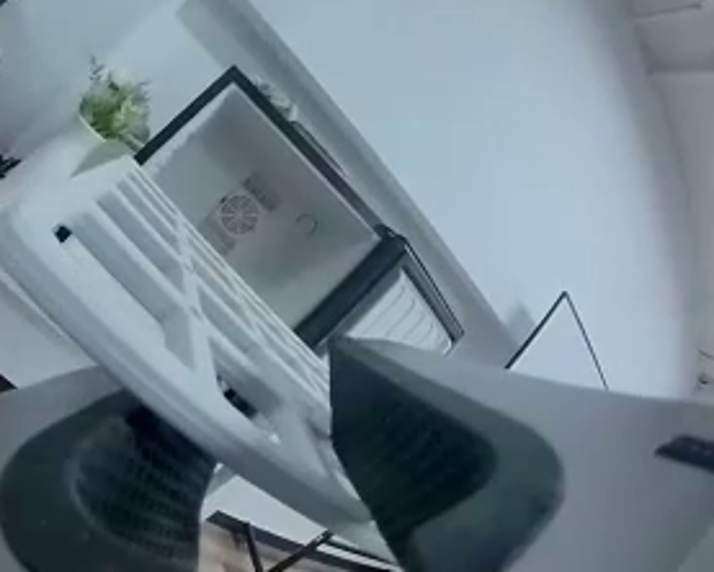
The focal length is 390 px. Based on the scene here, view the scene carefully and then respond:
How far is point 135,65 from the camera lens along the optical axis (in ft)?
2.62

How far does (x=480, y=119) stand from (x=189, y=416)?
140.1 cm

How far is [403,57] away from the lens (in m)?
1.05

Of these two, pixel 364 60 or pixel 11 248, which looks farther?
pixel 364 60

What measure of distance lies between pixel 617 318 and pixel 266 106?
2339mm

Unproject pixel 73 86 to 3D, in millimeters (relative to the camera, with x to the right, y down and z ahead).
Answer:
(-629, -414, 634)

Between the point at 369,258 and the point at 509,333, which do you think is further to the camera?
the point at 509,333

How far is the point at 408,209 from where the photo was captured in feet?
4.22

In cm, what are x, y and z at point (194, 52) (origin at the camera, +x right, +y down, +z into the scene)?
(-43.5, -62.6, 86.2)

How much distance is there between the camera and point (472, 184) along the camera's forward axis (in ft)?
4.38

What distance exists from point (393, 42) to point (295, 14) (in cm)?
32.3

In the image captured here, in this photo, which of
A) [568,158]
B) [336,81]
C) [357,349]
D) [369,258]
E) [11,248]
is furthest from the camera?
[568,158]

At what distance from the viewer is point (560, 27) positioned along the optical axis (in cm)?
132.2

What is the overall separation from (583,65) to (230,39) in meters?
1.50

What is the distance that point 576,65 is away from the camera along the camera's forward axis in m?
1.43

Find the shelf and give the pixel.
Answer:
(189, 302)

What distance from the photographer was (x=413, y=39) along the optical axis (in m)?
1.04

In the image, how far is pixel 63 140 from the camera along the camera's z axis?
46.2cm
